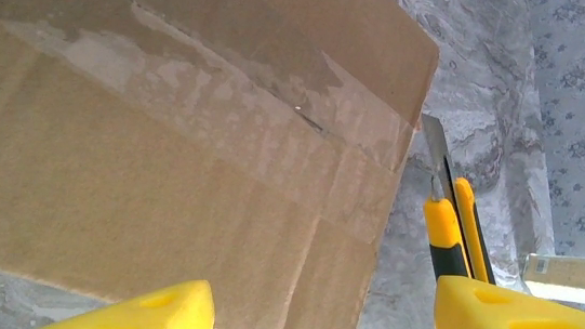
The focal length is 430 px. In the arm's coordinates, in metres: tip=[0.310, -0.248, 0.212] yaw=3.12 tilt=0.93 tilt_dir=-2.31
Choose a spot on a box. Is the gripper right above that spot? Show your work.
Box: pixel (182, 153)
Where the gripper would land: (251, 287)
Offset right in the image ≈ -0.022 m
Offset up in the image ≈ 0.035 m
Image right, in the arm's axes = (cos(yaw), sin(yaw)) = (cos(3.12), sin(3.12)) = (-1.000, 0.022)
Image up, in the arm's axes = (-sin(yaw), cos(yaw)) = (-0.022, -1.000)
Move = offset right × image right + offset up × image up = -0.022 × (-1.000, 0.022) + 0.035 × (-0.022, -1.000) = (0.021, -0.035) m
Goal = tip + move = (0.310, -0.248) + (0.021, -0.035) = (0.331, -0.283) m
Distance to move = √(0.021² + (-0.035)²) = 0.041 m
Lined up (within 0.02 m)? 0.041 ≥ 0.02, so no
